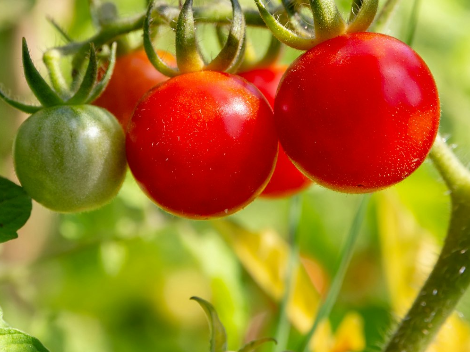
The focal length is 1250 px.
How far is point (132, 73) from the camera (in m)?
0.209
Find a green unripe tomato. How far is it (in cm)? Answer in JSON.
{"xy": [70, 157], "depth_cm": 18.6}
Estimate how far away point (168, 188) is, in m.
0.191
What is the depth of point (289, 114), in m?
0.189
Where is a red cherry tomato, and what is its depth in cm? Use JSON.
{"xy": [358, 112], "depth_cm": 18.5}
